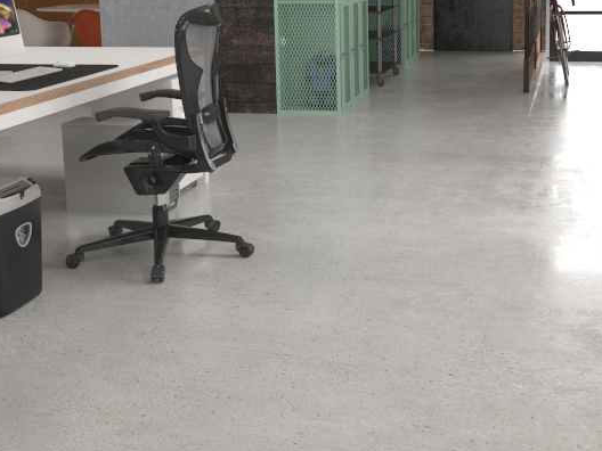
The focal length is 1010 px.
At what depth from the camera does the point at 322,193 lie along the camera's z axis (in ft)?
18.0

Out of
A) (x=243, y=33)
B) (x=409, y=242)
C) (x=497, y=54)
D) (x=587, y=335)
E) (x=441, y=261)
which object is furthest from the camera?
(x=497, y=54)

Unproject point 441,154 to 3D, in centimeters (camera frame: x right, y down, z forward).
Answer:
(89, -45, 637)

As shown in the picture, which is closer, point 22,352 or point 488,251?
point 22,352

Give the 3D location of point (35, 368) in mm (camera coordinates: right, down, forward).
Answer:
(-839, 448, 3338)

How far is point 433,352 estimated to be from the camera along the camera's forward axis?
333cm

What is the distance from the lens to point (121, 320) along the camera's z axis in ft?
12.2

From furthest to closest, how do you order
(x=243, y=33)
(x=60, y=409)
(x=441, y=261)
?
(x=243, y=33)
(x=441, y=261)
(x=60, y=409)

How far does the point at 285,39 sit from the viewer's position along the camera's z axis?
26.9ft

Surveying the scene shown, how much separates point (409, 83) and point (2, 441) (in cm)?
726

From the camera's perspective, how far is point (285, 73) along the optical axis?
324 inches

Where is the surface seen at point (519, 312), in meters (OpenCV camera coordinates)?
(0.79, 0.31, 3.64)

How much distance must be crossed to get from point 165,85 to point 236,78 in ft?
9.61

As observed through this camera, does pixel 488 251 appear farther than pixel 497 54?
No

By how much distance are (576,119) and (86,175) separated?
3.96 meters

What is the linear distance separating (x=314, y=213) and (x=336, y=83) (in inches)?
119

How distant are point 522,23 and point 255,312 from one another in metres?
9.39

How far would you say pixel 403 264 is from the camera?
4226mm

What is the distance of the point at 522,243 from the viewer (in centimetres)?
446

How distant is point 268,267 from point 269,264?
29 millimetres

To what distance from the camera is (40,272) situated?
400cm

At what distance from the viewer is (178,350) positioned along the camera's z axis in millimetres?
3435

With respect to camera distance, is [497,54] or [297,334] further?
[497,54]
